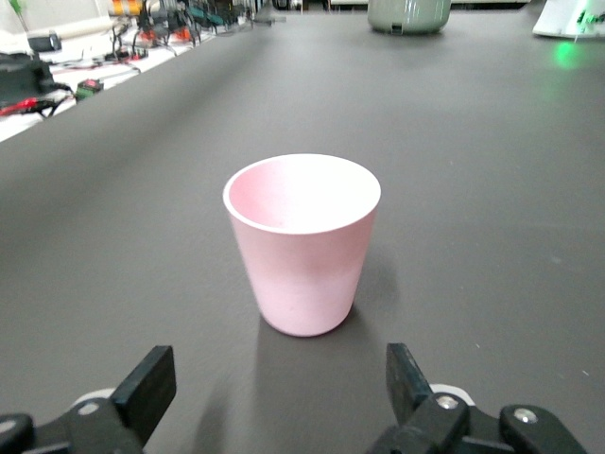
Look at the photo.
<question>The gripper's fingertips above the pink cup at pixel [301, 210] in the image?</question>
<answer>Nope</answer>
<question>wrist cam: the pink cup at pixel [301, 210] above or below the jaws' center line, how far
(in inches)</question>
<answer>up: 2.7</answer>
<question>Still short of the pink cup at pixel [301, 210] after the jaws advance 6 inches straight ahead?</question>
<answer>Nope</answer>
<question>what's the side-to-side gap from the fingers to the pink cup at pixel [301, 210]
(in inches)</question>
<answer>right: 0.3</answer>
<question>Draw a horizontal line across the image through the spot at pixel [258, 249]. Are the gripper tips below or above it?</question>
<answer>Below</answer>
